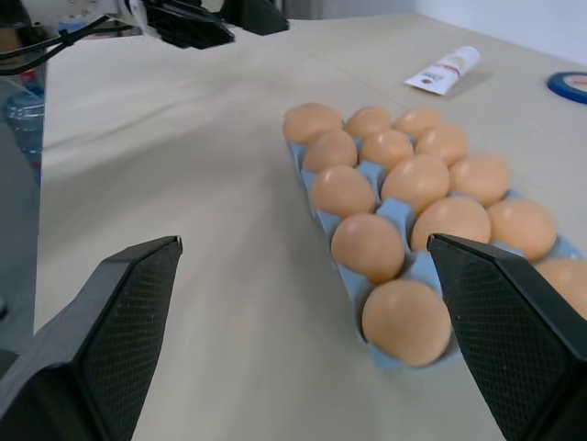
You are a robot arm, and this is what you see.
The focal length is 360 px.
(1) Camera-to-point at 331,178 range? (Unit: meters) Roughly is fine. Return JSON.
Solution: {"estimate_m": 0.25}
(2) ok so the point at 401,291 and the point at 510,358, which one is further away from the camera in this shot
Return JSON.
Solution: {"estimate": "point at 401,291"}
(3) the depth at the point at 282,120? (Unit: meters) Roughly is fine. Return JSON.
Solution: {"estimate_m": 0.41}
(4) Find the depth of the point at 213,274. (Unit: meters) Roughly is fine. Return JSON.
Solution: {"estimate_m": 0.23}
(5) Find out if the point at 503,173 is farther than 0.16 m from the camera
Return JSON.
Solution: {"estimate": true}
